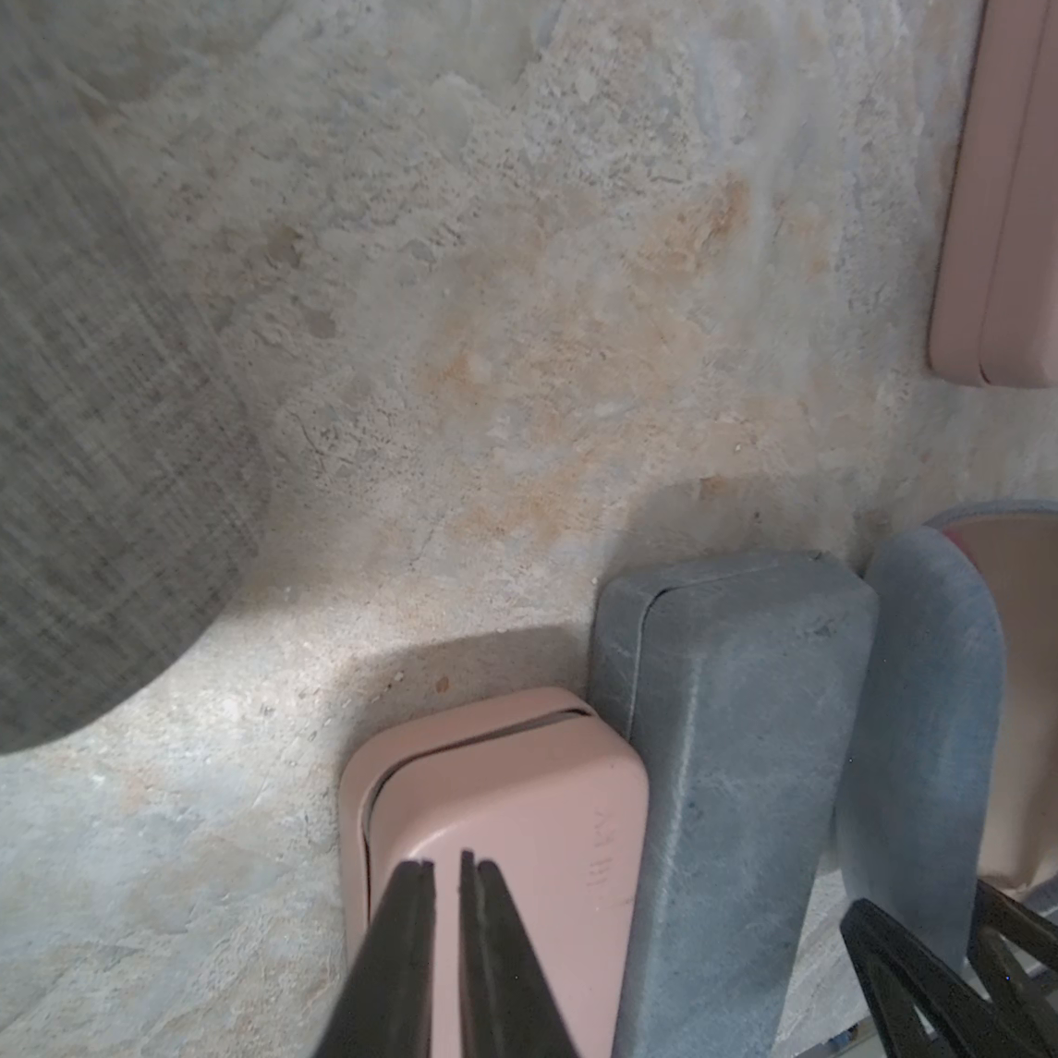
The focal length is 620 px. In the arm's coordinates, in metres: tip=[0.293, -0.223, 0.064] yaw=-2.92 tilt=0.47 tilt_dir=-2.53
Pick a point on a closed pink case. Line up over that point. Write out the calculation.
Closed pink case: at (509, 812)
Spot straight below the gripper: (353, 707)
Gap right in the picture ≈ 0.024 m
Gap up in the picture ≈ -0.014 m
Picture right, in the arm's axes = (cos(yaw), sin(yaw)) = (cos(-2.92), sin(-2.92)) = (-0.976, -0.220)
Picture up, in the arm's axes = (-sin(yaw), cos(yaw)) = (0.220, -0.976)
Move = gap right × picture right + gap up × picture up = 0.024 × (-0.976, -0.220) + (-0.014) × (0.220, -0.976) = (-0.027, 0.008) m
New position = tip + move = (0.293, -0.223) + (-0.027, 0.008) = (0.266, -0.215) m
Length of the move = √((-0.027)² + 0.008²) = 0.028 m
Already lined up (within 0.02 m)? 0.028 ≥ 0.02, so no
